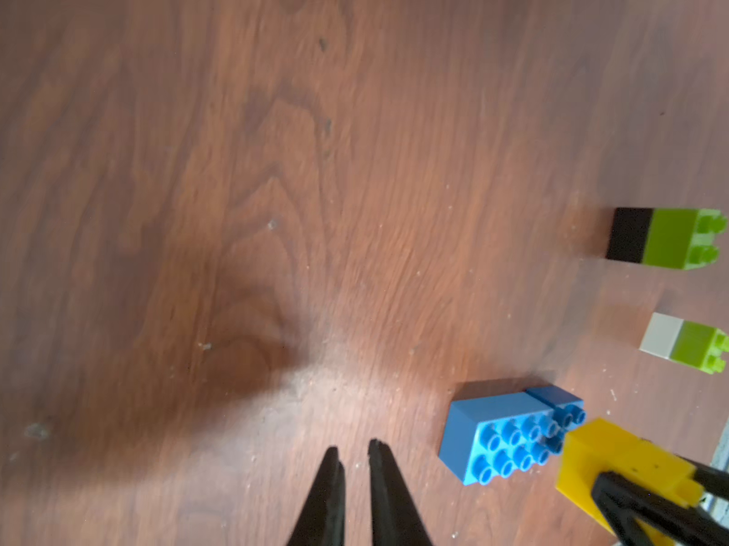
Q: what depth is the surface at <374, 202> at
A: It's about 12 cm away.
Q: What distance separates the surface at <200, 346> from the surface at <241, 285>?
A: Straight line: 2 cm.
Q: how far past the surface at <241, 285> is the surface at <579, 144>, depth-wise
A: The gap is 7 cm.
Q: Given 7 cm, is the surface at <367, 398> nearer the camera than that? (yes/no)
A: No.
